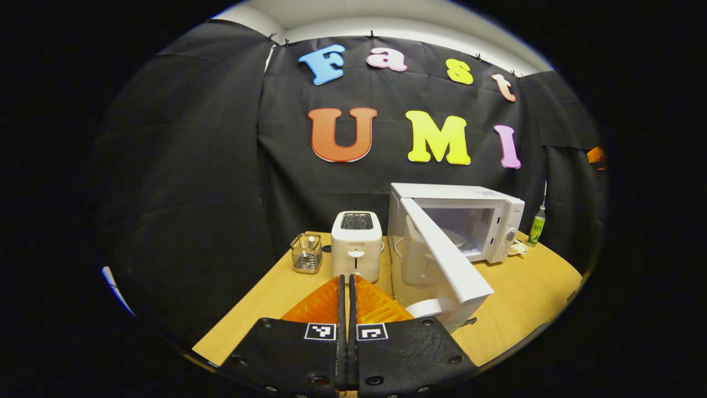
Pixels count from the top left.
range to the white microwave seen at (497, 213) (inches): 15.1
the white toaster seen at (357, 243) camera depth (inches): 14.7
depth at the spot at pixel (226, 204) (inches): 22.1
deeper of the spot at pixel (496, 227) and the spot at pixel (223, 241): spot at pixel (223, 241)
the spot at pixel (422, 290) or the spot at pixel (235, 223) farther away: spot at pixel (235, 223)
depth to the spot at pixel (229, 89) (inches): 18.0
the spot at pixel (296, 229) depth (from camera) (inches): 31.5
